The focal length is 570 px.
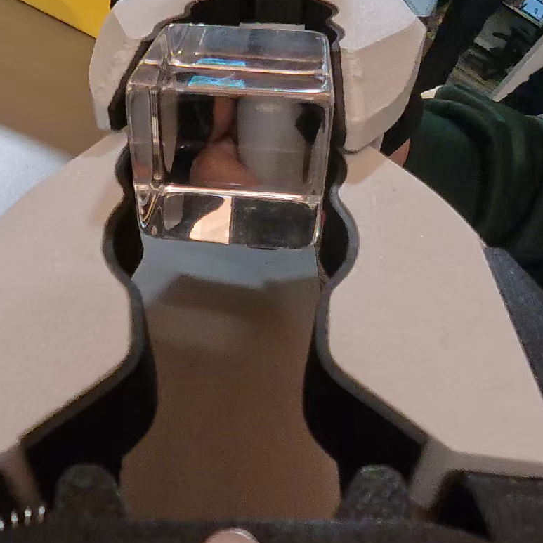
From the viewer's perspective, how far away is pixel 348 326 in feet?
0.266

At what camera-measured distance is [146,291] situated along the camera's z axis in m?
0.239

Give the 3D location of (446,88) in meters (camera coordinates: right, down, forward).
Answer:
(0.109, -0.120, 0.350)

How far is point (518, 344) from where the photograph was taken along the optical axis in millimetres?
80

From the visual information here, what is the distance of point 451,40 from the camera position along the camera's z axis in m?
1.964

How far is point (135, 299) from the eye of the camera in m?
0.083

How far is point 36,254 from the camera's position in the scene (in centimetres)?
8.9

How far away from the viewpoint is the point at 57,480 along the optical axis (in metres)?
0.069

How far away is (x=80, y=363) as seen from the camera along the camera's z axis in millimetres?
75

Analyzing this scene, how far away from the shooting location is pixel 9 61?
290 mm
